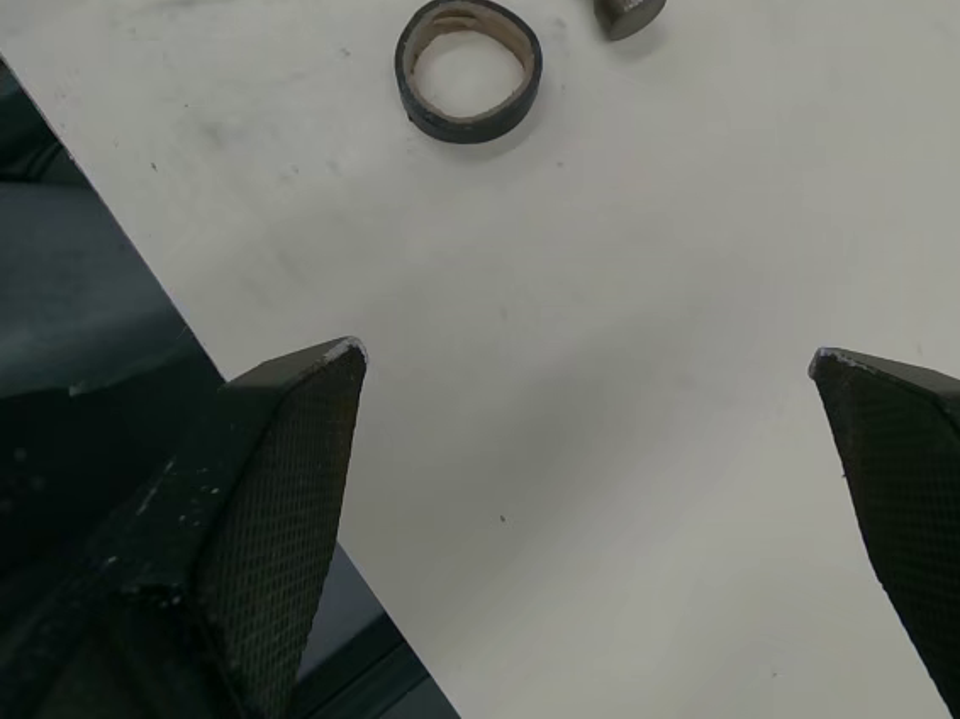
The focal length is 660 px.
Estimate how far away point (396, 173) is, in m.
0.20
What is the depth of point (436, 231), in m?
0.20
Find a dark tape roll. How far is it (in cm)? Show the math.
Pixel: (453, 14)
Opposite edges: (395, 52), (537, 88)
Size in pixels = √((537 - 395)² + (88 - 52)²) = 146 px
Physical size ≈ 4.2 cm
Depth = focal length × physical size / size in pixels = 660 × 4.2 / 146 = 19.0 cm
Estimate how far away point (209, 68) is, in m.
0.20
